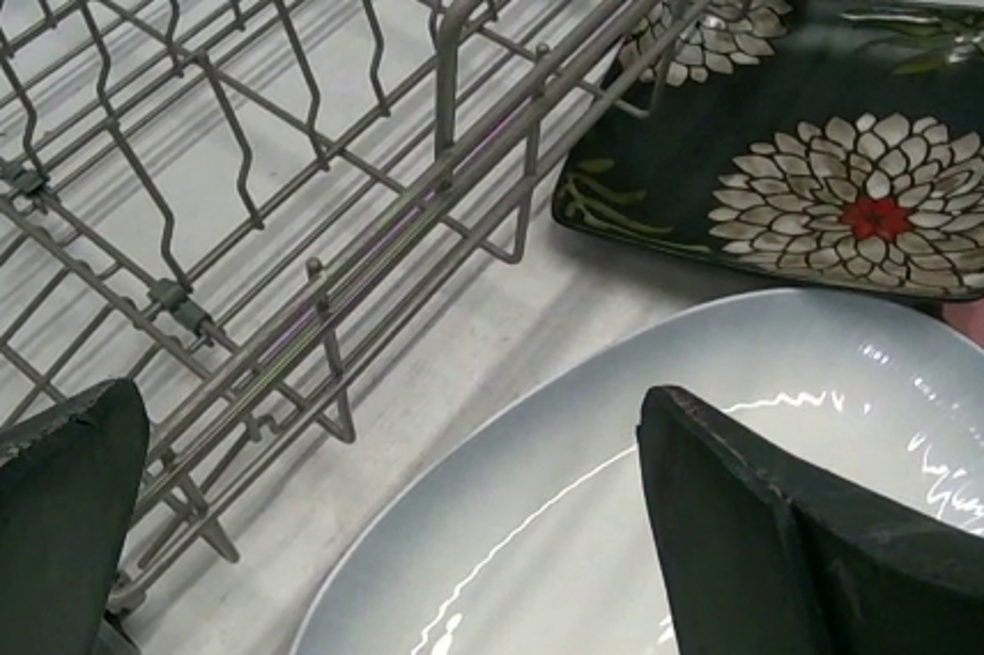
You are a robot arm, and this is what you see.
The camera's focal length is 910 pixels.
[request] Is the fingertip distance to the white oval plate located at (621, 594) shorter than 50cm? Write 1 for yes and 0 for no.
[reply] 1
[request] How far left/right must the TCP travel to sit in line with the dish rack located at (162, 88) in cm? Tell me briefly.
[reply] Approximately 14.0cm left.
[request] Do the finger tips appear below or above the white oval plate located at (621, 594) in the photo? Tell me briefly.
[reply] The finger tips appear above the white oval plate located at (621, 594) in the photo.
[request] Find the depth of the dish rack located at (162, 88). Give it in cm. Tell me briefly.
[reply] The camera is 49.9cm from the dish rack located at (162, 88).
